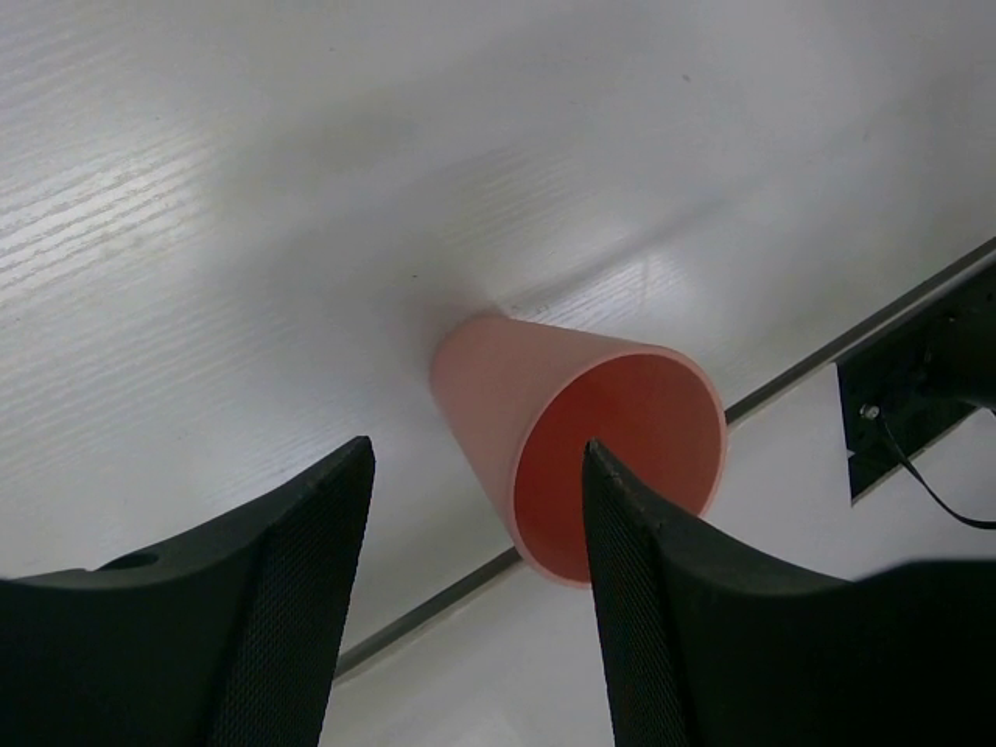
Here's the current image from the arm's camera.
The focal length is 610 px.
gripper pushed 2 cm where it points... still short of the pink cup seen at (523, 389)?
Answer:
Yes
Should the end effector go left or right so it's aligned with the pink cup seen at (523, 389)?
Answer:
right
